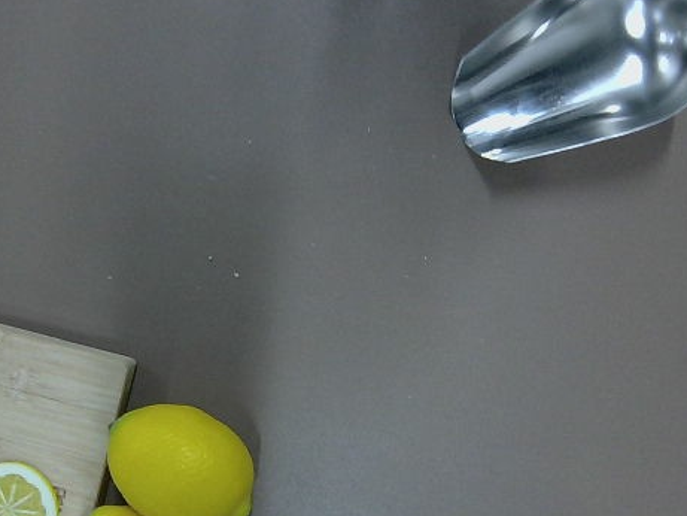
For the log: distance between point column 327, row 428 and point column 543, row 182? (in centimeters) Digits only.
20.6
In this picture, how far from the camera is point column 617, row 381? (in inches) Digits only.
17.0
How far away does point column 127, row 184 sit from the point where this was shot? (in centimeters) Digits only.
43.6
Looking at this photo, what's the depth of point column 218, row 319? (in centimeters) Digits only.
43.2
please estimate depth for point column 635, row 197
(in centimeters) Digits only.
43.9
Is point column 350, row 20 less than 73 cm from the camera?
Yes.
